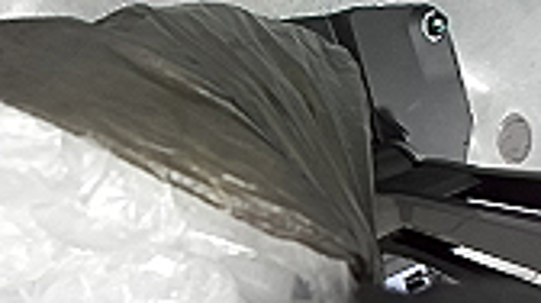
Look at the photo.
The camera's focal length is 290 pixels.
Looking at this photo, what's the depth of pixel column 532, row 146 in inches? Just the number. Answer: 46.2
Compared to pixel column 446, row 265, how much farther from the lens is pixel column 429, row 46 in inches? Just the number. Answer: 12.7
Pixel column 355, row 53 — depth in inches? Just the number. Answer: 20.3
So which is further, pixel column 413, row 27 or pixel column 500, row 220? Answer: pixel column 413, row 27
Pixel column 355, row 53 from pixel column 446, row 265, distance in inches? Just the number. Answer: 15.2
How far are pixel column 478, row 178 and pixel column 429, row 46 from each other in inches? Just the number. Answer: 15.1
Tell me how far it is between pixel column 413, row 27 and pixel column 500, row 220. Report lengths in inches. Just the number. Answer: 18.4
